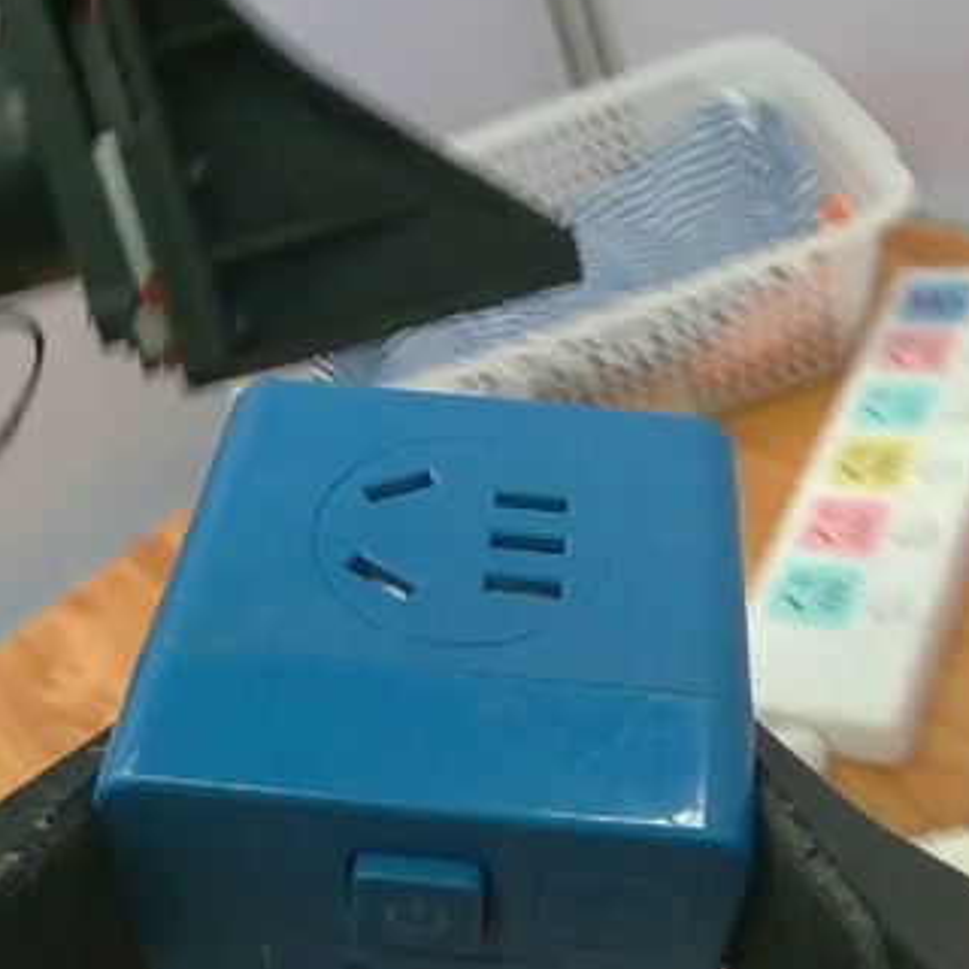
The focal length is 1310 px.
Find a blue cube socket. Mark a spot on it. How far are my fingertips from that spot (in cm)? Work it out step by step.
Where the fingertips would meet: pixel (438, 745), depth ≈ 14.9 cm
Blue cube socket: pixel (425, 785), depth ≈ 11.1 cm
Forward = object depth - fingertip depth = 11.1 - 14.9 = -3.8 cm
Right of the fingertips ≈ 0.0 cm
Down from the fingertips ≈ -0.2 cm
Total distance = √(forward² + right² + down²) = √((-3.8)² + 0.0² + (-0.2)²) = 3.8 cm
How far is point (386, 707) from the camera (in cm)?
11.6
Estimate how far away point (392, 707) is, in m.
0.12
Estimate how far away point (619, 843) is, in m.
0.11
